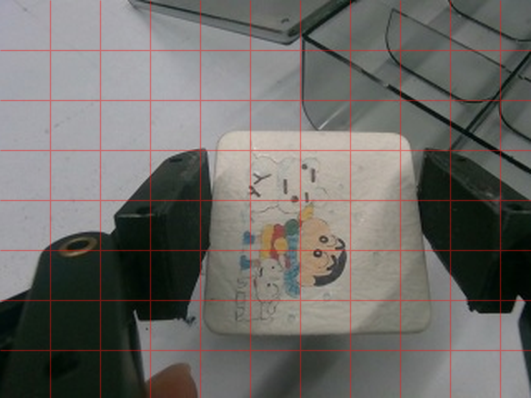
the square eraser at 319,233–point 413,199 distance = 1.1 inches.
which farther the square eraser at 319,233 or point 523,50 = Point 523,50.
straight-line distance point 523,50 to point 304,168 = 6.4 inches.
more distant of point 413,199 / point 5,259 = Point 5,259.
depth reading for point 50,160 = 6.2 inches.
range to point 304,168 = 3.8 inches.
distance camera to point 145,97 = 6.8 inches.
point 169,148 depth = 6.2 inches.
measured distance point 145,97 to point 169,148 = 1.3 inches.
